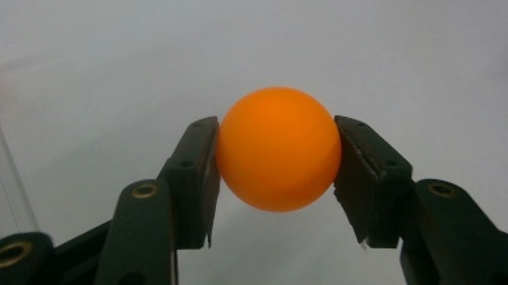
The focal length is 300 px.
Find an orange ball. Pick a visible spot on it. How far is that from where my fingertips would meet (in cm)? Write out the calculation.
Where the fingertips would meet: at (272, 141), depth ≈ 11.4 cm
Orange ball: at (277, 152), depth ≈ 6.9 cm
Forward = object depth - fingertip depth = 6.9 - 11.4 = -4.5 cm
Right of the fingertips ≈ -0.2 cm
Down from the fingertips ≈ 0.0 cm
Straight-line distance = sqrt(forward^2 + right^2 + down^2) = sqrt((-4.5)^2 + (-0.2)^2 + 0.0^2) = 4.5 cm
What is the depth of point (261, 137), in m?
0.070
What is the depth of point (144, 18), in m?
0.238
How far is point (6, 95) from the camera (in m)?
0.183
